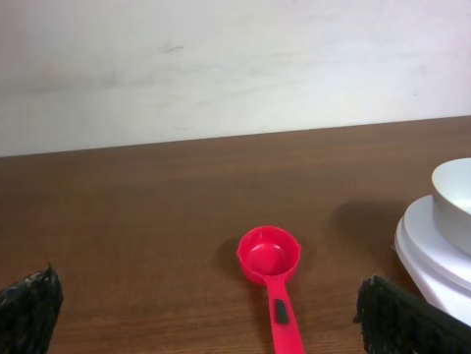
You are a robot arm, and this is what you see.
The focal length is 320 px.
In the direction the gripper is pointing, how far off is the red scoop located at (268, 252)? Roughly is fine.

19 cm.

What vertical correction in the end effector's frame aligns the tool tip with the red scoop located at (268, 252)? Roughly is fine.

14 cm down.

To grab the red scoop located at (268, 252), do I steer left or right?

Right.

